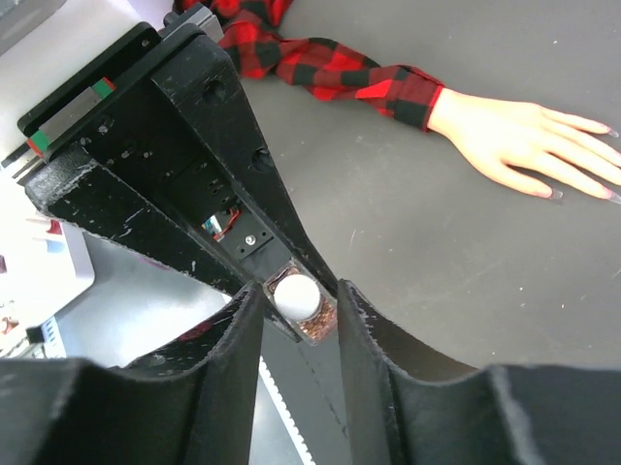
toward the white cap @ <296, 294>, the camera-relative depth direction for the red-and-black plaid sleeve @ <333, 72>: closer
The white cap @ <296, 294> is the target; the vertical direction the red-and-black plaid sleeve @ <333, 72> needs to travel in the image is down.
